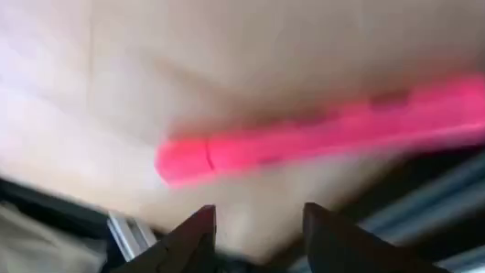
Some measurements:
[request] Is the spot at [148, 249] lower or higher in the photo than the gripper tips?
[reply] lower
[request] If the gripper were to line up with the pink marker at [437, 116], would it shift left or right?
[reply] right
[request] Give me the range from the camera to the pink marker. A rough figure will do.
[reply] approximately 108 millimeters
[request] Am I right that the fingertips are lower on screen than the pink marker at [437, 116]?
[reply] yes
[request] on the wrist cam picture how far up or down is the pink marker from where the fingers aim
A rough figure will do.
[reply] up: 34 millimeters
